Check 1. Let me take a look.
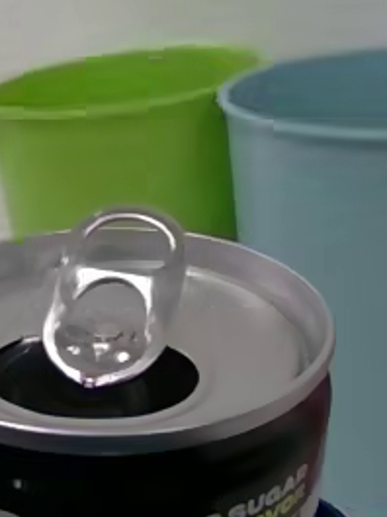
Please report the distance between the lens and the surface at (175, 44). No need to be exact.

Approximately 50 cm.

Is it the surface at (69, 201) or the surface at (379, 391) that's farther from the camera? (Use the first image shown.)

The surface at (69, 201).

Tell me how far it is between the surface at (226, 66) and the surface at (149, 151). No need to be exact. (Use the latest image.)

Approximately 14 cm.

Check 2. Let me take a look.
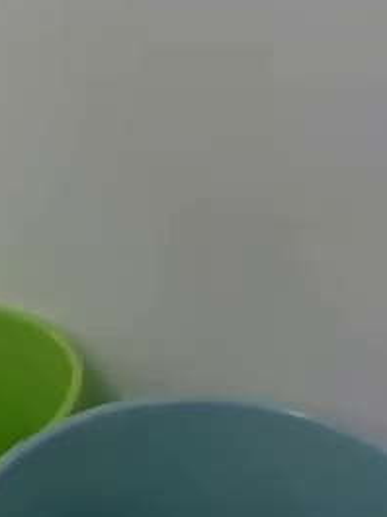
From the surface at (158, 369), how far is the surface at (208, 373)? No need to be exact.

Approximately 3 cm.

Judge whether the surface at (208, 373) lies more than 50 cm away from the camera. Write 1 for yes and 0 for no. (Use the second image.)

0

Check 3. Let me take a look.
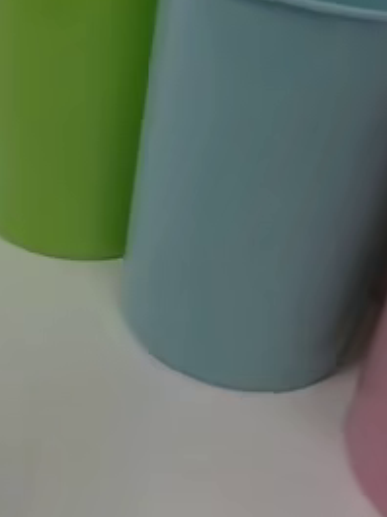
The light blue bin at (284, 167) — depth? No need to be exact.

Approximately 36 cm.

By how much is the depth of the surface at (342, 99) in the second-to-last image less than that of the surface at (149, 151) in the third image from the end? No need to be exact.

9 cm.

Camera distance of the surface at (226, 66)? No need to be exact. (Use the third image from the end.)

Approximately 48 cm.

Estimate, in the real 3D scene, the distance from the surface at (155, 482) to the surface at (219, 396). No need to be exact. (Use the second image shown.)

Approximately 4 cm.

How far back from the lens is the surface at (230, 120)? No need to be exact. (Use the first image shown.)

Approximately 32 cm.

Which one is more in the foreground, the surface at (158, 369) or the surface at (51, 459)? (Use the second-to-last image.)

The surface at (51, 459).

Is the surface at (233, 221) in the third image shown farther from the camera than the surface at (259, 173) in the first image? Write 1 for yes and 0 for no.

1

